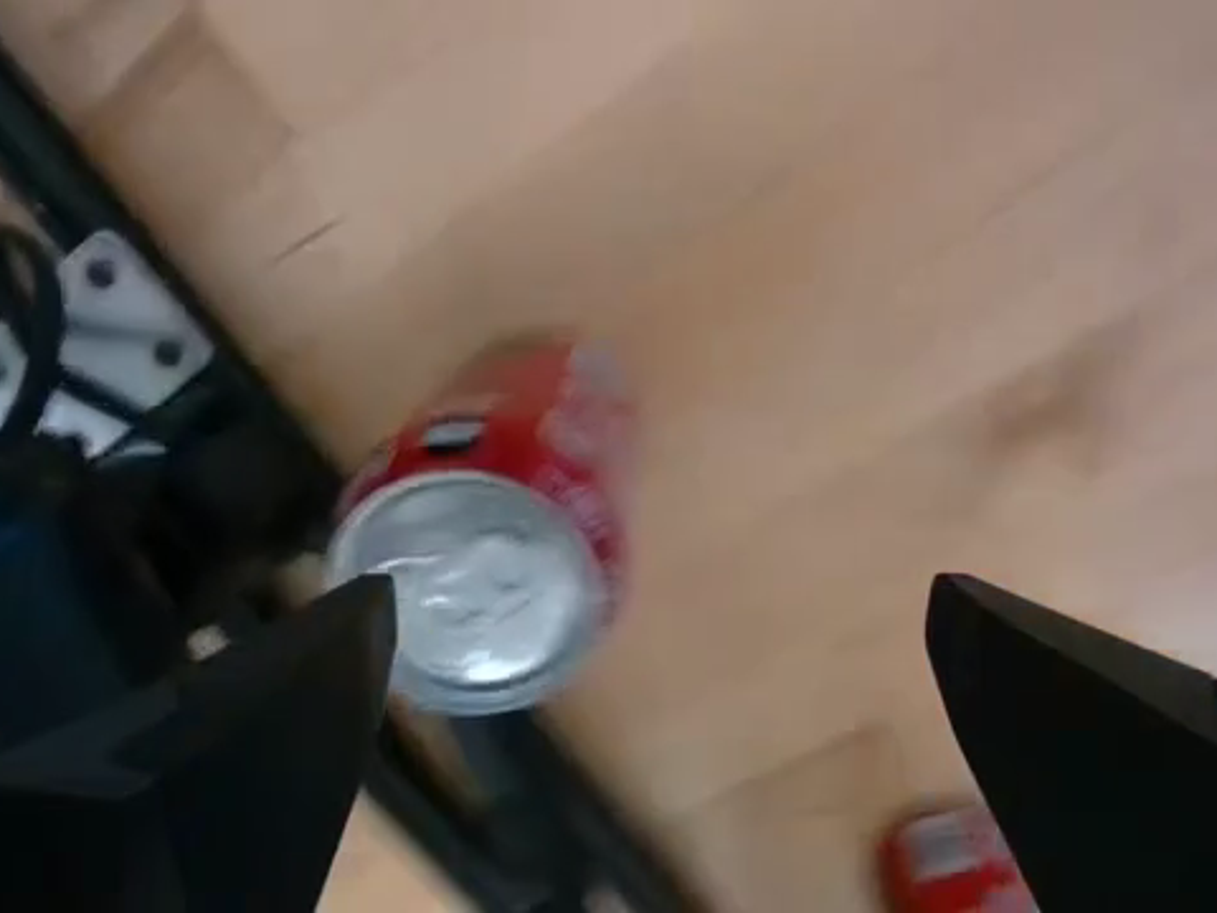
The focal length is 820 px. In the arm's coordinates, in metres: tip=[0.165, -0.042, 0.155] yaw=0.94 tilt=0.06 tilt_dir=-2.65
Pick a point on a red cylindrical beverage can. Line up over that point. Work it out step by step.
Red cylindrical beverage can: at (482, 498)
Where the gripper would land: (639, 356)
Offset right in the picture ≈ -0.033 m
Offset up in the picture ≈ -0.007 m
Picture right, in the arm's axes = (cos(yaw), sin(yaw)) = (cos(0.94), sin(0.94)) = (0.590, 0.808)
Picture up, in the arm's axes = (-sin(yaw), cos(yaw)) = (-0.808, 0.590)
Move = offset right × picture right + offset up × picture up = -0.033 × (0.590, 0.808) + (-0.007) × (-0.808, 0.590) = (-0.014, -0.031) m
Target = tip + move = (0.165, -0.042) + (-0.014, -0.031) = (0.151, -0.073) m
Length of the move = √((-0.014)² + (-0.031)²) = 0.034 m
Lined up before moving (within 0.02 m)? 0.034 ≥ 0.02, so no
